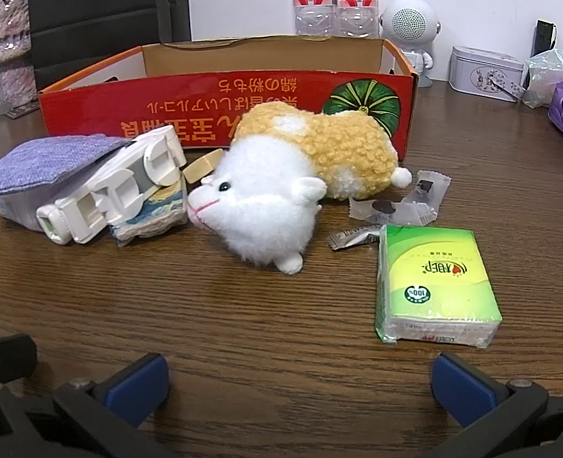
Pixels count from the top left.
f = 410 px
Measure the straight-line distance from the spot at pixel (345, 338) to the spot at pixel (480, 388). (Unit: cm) 8.0 centimeters
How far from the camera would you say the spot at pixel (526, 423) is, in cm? The depth is 6.6 centimeters.
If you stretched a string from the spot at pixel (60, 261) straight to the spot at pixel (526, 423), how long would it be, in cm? It's about 24.2 centimeters.
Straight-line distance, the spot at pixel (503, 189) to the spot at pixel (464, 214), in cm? approx 6.4 centimeters
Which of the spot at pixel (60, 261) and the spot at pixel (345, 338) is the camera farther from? The spot at pixel (60, 261) is deeper.
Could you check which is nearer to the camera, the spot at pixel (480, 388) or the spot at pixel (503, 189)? Looks like the spot at pixel (480, 388).
